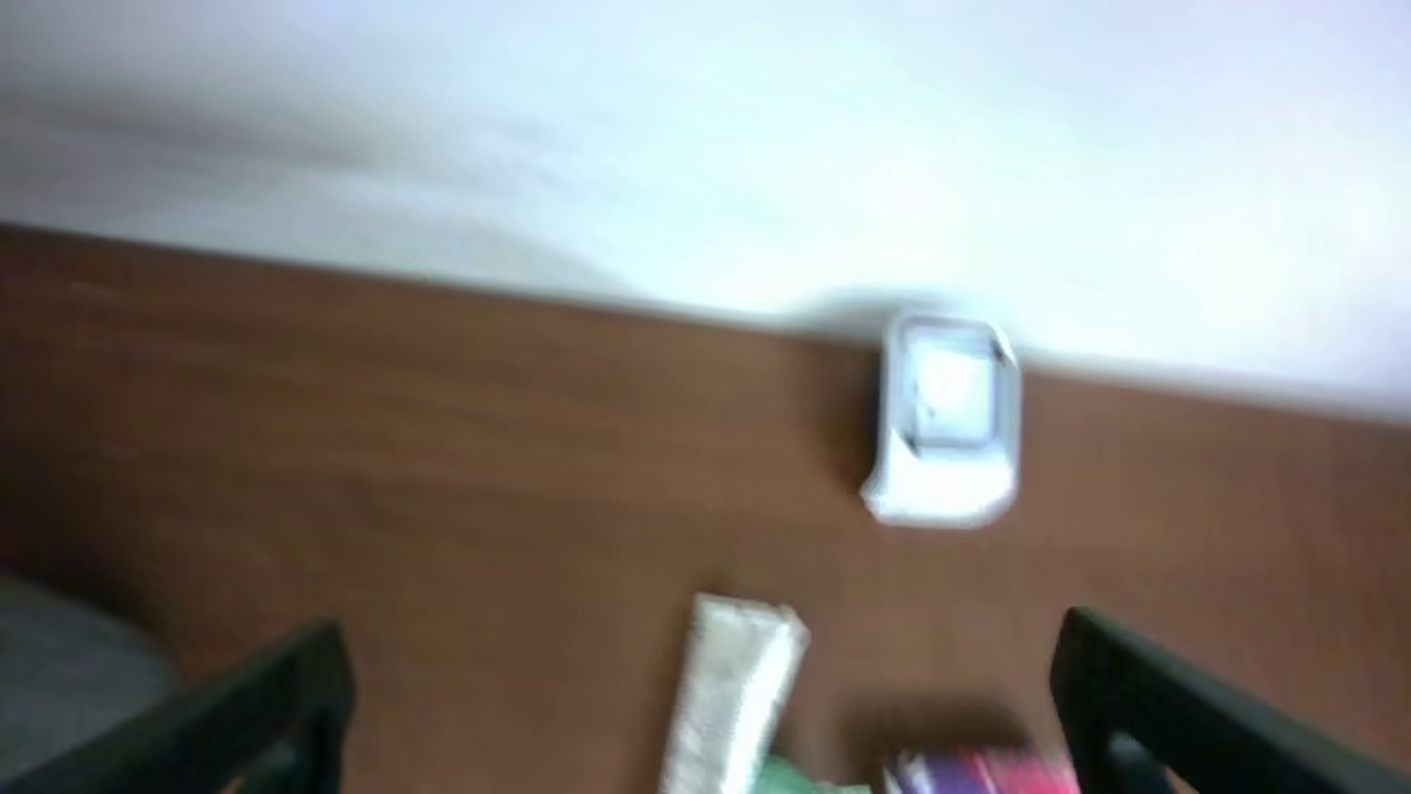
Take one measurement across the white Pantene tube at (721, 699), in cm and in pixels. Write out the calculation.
Actual size ≈ 6.0 cm
Edge pixels: (680, 692), (780, 711)
Size in pixels = sqrt((780 - 680)^2 + (711 - 692)^2) = 102 px
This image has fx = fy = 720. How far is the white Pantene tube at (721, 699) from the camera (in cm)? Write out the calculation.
Depth = focal length * actual size / size in pixels = 720 * 6.0 / 102 = 42.4 cm
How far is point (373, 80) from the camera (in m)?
0.374
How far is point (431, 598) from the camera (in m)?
0.451
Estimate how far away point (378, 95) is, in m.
0.384
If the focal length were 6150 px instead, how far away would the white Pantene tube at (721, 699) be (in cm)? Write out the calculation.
Depth = focal length * actual size / size in pixels = 6150 * 6.0 / 102 = 361.8 cm
